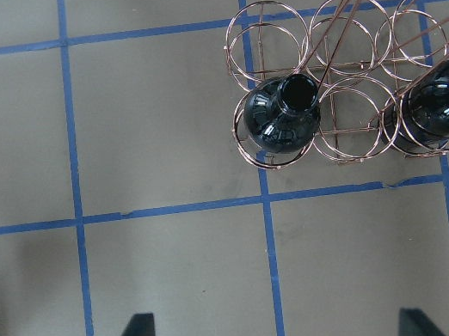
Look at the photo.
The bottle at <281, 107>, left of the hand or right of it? right
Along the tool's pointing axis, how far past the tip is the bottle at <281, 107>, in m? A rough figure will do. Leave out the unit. 0.13
